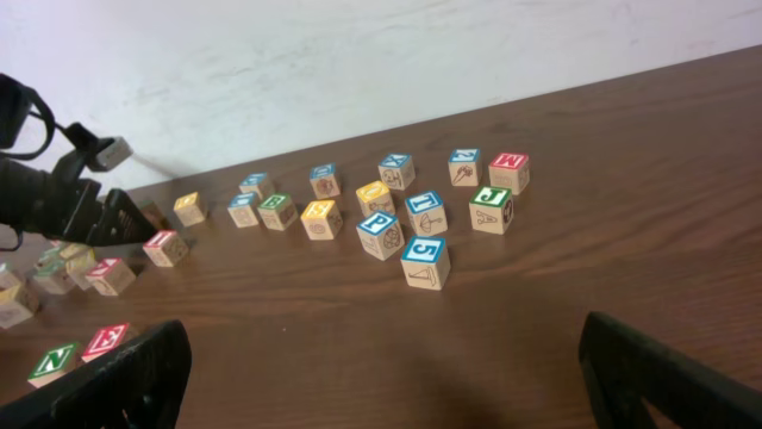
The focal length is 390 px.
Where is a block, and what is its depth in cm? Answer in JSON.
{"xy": [508, 167], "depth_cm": 37.6}
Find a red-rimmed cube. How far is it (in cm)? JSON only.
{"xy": [112, 275], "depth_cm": 41.6}
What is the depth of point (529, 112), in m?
0.535
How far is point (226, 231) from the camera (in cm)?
47.5
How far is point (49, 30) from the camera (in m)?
0.541
